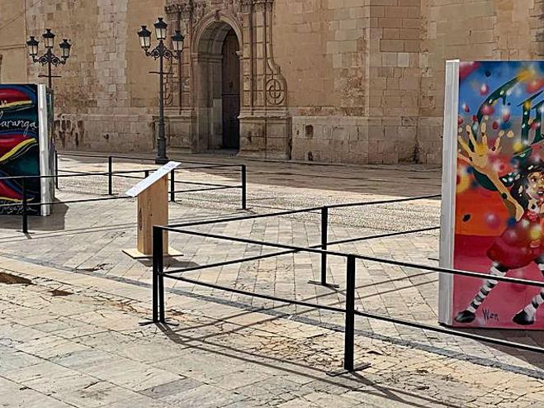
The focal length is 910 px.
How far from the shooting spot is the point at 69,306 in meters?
8.05

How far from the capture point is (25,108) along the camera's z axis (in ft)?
46.9

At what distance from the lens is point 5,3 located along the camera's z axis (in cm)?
3758

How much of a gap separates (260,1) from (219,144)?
545 cm

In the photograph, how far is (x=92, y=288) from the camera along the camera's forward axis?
28.8 ft

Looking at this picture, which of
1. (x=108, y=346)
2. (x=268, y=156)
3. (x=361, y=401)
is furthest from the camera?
(x=268, y=156)

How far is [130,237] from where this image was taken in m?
12.3

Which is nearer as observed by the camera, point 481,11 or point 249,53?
point 481,11

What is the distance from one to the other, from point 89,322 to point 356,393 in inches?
106

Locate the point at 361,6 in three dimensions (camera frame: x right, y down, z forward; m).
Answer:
(2.41, -5.30, 24.43)

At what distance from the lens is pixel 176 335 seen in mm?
7069

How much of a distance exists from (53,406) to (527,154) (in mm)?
3970

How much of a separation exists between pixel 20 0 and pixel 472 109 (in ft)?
108

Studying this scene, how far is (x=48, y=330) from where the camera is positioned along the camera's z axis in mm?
7158

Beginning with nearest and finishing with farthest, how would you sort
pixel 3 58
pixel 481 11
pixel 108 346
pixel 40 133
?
pixel 108 346 < pixel 40 133 < pixel 481 11 < pixel 3 58

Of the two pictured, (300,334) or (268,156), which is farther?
(268,156)

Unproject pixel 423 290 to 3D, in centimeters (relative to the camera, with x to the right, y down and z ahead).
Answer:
(149, 85, 896)

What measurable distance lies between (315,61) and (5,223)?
46.2 ft

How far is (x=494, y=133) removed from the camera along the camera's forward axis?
7046mm

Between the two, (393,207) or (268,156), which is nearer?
(393,207)

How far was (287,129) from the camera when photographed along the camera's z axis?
26528mm

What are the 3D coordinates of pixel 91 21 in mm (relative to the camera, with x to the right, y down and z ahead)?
(-6676, -6754, 33341)

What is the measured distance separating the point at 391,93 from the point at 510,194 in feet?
58.2
